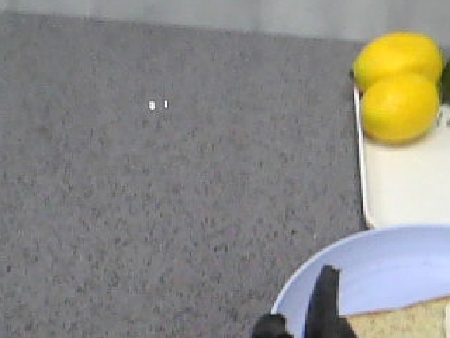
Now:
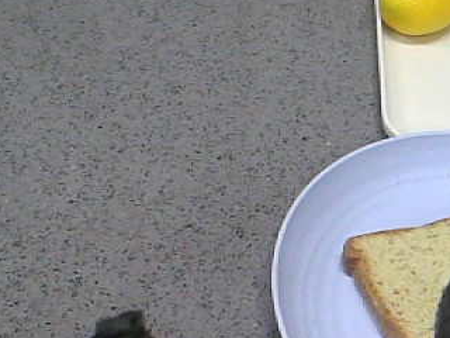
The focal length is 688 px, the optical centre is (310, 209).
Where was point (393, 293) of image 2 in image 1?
out of view
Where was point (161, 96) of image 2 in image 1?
[162, 195]
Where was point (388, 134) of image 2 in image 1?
[369, 227]
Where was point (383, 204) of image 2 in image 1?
[365, 290]
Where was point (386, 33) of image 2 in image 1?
[366, 139]
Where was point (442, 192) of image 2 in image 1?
[419, 278]
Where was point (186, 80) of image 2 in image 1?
[185, 182]
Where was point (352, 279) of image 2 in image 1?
out of view
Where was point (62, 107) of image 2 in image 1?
[72, 206]
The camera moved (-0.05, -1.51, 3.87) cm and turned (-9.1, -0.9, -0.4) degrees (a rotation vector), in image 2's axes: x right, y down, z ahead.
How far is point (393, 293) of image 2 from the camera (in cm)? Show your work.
Same point in image 1: out of view, so can't triangulate
Depth ≈ 32.9 cm
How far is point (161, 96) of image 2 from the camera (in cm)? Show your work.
Same point in image 1: (162, 195)
Lens distortion: small
Corrected for the turn = (162, 195) rotated by (9.1, 0.9, 0.4) degrees = (171, 84)
Parallax in y = 84 − 96 = -12 px
Pixels from centre = 84 − 209 = -125 px
Depth = (focal length × move down − pixels from centre × move ahead) ÷ parallax = (688 × (-1.51) − (-125) × 3.87) ÷ (-12) = (-1038.88 − (-483.75)) ÷ (-12) = -555.13 ÷ (-12) = 46.3 cm
